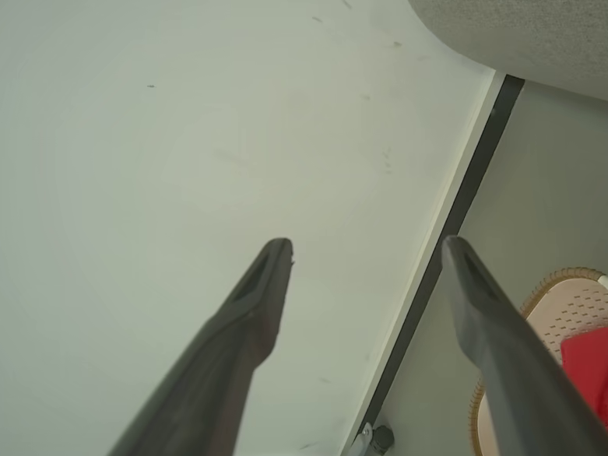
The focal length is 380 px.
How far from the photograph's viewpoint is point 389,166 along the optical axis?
26.70 inches

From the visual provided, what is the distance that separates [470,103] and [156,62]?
1.635 ft

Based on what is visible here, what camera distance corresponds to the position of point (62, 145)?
628 millimetres

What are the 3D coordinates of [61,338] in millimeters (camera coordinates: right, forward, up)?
(-462, 803, -212)

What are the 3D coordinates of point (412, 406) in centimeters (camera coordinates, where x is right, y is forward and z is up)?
(25.7, 85.4, -42.8)

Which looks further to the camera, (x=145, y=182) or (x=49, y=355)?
(x=49, y=355)

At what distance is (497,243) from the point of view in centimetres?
64.0

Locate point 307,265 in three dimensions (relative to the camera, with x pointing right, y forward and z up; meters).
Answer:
(0.008, 0.772, -0.075)

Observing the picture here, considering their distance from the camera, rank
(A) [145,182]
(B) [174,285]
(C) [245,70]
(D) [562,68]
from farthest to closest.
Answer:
(B) [174,285]
(A) [145,182]
(C) [245,70]
(D) [562,68]

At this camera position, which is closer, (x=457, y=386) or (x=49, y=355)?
(x=457, y=386)

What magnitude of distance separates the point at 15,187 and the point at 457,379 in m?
0.834

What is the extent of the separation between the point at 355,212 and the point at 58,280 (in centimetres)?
54.0

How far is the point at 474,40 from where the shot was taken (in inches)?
13.50

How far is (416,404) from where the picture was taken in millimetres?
843

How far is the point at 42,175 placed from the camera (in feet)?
2.124

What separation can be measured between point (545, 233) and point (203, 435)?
619mm

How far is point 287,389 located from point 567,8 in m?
0.944

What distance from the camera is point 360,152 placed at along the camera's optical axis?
0.661 m

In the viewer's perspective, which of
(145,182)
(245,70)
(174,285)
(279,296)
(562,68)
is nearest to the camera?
(279,296)

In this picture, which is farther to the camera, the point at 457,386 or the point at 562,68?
the point at 457,386

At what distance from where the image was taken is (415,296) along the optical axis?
832 millimetres

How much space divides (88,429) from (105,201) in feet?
1.982

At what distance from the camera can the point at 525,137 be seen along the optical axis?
0.599 metres
